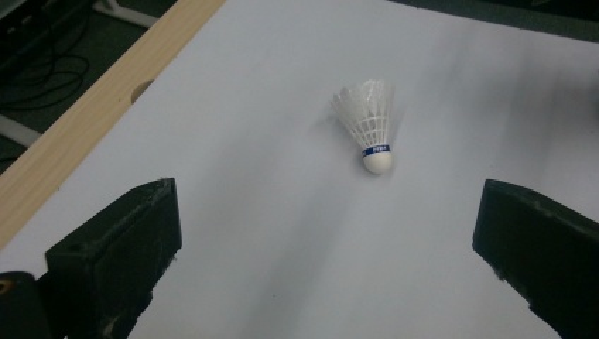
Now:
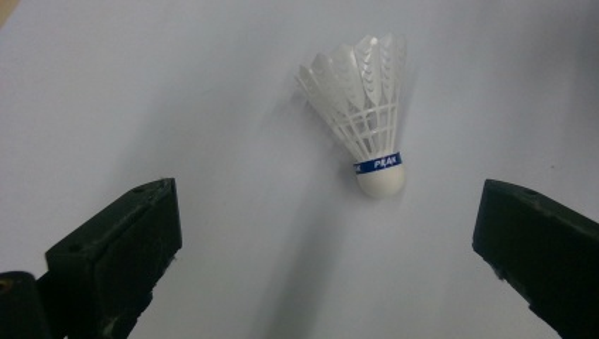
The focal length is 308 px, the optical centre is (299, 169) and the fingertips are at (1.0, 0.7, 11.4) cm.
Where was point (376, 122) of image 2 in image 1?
[374, 125]
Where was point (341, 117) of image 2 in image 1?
[354, 123]
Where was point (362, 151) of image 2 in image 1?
[366, 143]
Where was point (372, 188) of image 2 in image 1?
[371, 165]
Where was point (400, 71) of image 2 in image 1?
[389, 99]
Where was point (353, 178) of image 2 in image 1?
[361, 160]
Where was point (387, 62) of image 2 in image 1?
[381, 93]
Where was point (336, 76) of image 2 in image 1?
[353, 99]
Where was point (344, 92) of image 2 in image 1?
[357, 108]
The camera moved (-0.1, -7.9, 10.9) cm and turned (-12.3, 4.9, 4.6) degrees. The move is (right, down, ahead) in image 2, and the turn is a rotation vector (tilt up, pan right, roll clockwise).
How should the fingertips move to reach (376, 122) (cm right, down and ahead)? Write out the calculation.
Match in image 1: (374, 125)
Lens distortion: small
Corrected for the turn = (374, 125) rotated by (12.3, -4.9, -4.6) degrees = (343, 50)
Disparity in y = 50 - 122 = -72 px
Pixels from centre = 50 - 169 = -119 px
Depth = (focal length * move down - pixels from centre * move ahead) / disparity = (308 * (-7.9) - (-119) * 10.9) / (-72) = (-2433.2 - (-1297.1)) / (-72) = -1136.1 / (-72) = 15.8 cm
Right of the camera = (x - centre x) * depth / focal length = (376 - 299) * 15.8 / 308 = 4.0 cm
Down from the camera = (y - centre y) * depth / focal length = (122 - 169) * 15.8 / 308 = -2.4 cm
Offset = (right, down, depth) - fingertips = (4.0, -2.4, 15.8) - (1.0, 0.7, 11.4) = (3.0, -3.1, 4.4) cm
Between the fingers? no
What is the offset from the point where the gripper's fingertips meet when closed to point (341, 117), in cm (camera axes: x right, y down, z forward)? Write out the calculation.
Match in image 1: (354, 123)
Lens distortion: small
Corrected for the turn = (354, 123) rotated by (12.3, -4.9, -4.6) degrees = (323, 50)
Disparity in y = 50 - 117 = -67 px
Pixels from centre = 50 - 169 = -119 px
Depth = (focal length * move down - pixels from centre * move ahead) / disparity = (308 * (-7.9) - (-119) * 10.9) / (-67) = (-2433.2 - (-1297.1)) / (-67) = -1136.1 / (-67) = 17.0 cm
Right of the camera = (x - centre x) * depth / focal length = (341 - 299) * 17.0 / 308 = 2.3 cm
Down from the camera = (y - centre y) * depth / focal length = (117 - 169) * 17.0 / 308 = -2.9 cm
Offset = (right, down, depth) - fingertips = (2.3, -2.9, 17.0) - (1.0, 0.7, 11.4) = (1.3, -3.6, 5.6) cm
Between the fingers? no
